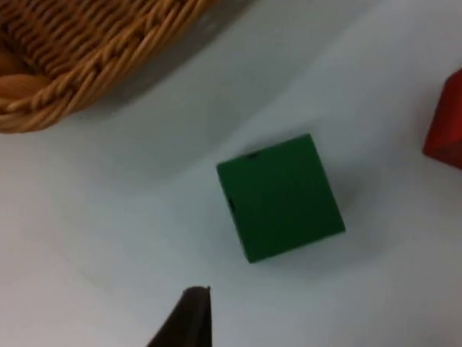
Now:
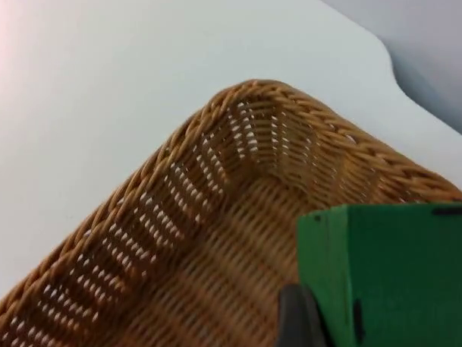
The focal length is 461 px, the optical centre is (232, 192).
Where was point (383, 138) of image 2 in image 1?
out of view
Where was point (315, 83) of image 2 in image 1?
out of view
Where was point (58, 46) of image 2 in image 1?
out of view
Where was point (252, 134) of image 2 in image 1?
out of view
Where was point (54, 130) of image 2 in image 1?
out of view
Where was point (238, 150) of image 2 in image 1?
out of view
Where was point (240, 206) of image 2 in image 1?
out of view
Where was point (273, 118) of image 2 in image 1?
out of view
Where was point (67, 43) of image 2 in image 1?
out of view
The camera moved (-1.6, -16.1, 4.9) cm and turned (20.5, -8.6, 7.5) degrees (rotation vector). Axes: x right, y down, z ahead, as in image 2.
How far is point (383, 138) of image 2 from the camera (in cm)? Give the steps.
In image 1: out of view, so can't triangulate
Estimated depth: about 32.9 cm
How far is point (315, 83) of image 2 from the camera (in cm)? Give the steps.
In image 1: out of view, so can't triangulate
Estimated depth: about 36.0 cm
